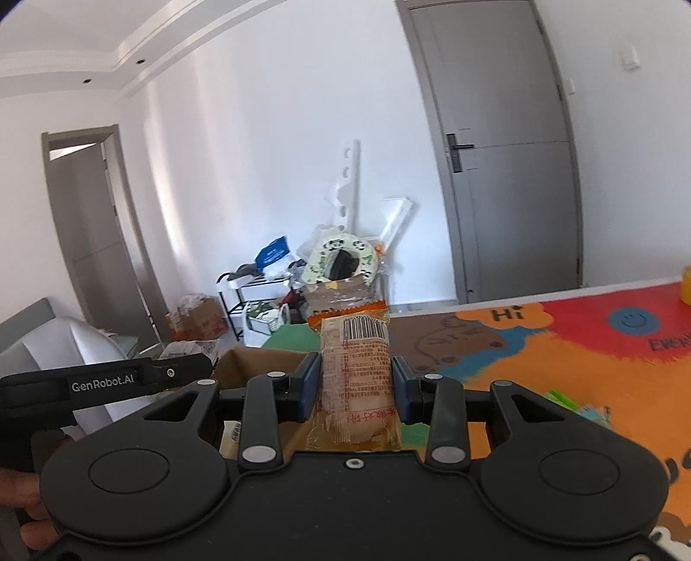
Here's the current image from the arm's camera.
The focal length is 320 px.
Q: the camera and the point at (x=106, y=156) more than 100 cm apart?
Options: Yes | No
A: Yes
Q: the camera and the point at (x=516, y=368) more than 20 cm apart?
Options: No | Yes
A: Yes
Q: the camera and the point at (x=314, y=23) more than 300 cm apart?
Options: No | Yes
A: No
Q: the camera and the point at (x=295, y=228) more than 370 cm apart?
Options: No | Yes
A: No
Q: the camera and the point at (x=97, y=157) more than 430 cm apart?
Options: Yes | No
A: No
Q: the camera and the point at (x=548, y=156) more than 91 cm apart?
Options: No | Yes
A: Yes
